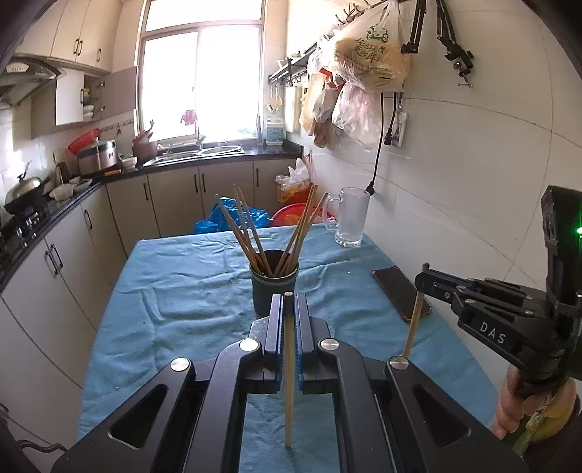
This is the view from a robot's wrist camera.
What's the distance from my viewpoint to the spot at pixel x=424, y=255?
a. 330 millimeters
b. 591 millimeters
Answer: b. 591 millimeters
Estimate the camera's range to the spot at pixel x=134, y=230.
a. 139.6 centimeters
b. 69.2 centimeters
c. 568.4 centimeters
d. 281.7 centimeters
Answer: a. 139.6 centimeters
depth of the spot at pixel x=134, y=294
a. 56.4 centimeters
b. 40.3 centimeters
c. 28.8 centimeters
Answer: b. 40.3 centimeters
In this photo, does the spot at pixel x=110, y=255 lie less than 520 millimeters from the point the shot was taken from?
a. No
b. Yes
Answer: a. No
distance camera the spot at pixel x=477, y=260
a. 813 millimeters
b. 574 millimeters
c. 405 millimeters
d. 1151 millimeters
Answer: c. 405 millimeters
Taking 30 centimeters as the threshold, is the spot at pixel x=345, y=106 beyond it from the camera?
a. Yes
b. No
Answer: a. Yes
